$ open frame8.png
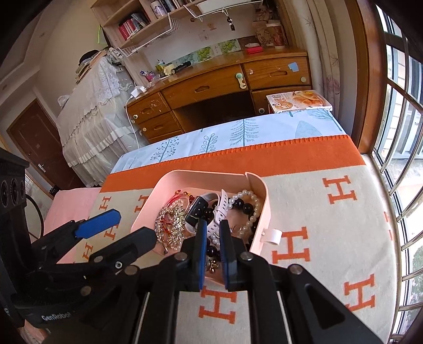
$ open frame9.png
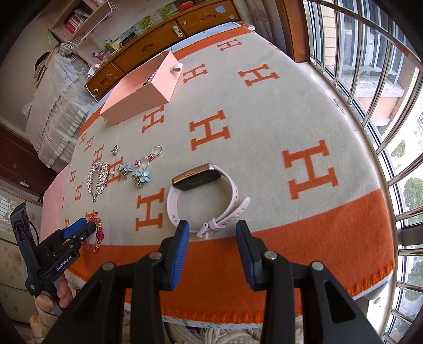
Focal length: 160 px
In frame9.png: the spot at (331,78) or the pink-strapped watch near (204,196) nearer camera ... the pink-strapped watch near (204,196)
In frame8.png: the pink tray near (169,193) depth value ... 27.7 cm
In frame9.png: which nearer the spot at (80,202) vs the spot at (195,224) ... the spot at (195,224)
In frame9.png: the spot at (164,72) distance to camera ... 21.7 cm
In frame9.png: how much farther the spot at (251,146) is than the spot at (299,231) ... 4.1 cm
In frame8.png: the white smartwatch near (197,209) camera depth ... 22.7 cm
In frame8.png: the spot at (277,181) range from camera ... 22.7 cm
